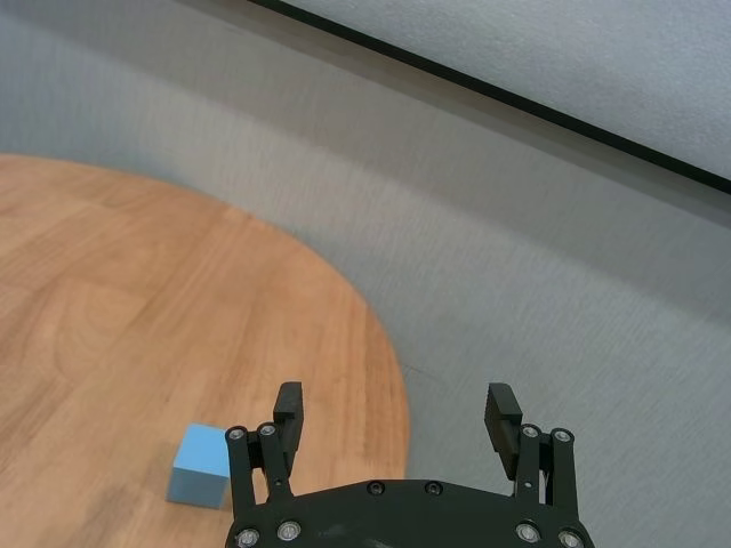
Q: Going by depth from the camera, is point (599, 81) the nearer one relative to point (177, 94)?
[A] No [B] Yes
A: [B] Yes
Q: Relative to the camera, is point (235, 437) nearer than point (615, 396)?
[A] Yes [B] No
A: [A] Yes
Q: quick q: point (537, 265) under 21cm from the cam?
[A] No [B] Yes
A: [A] No
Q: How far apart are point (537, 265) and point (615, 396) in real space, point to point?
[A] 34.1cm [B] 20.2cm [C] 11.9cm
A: [B] 20.2cm
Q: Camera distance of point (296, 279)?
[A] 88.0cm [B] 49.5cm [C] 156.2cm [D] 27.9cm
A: [B] 49.5cm
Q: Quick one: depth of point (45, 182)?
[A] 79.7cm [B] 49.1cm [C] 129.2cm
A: [B] 49.1cm
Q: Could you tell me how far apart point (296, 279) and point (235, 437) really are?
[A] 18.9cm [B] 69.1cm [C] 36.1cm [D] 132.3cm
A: [C] 36.1cm
